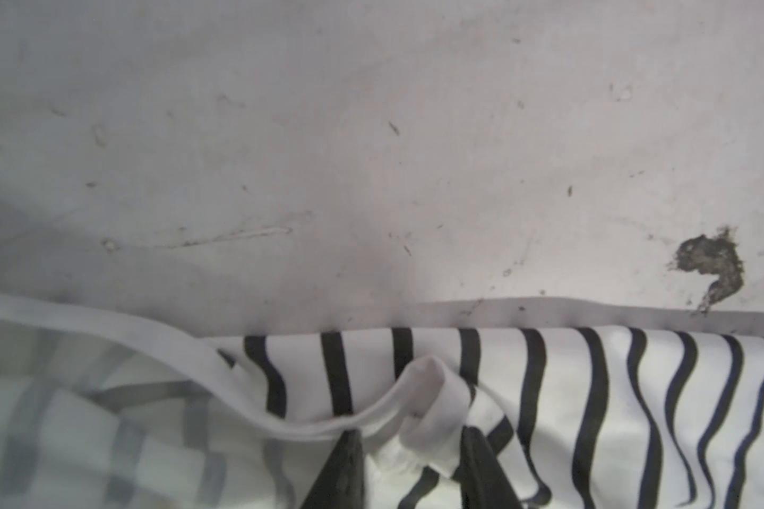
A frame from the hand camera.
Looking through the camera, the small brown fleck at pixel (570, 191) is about 0.097 m away.
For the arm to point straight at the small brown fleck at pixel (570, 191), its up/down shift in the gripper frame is 0.057 m up.
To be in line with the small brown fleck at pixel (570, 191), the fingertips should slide 0.043 m to the right.
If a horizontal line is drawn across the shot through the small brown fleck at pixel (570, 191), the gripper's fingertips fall below it.
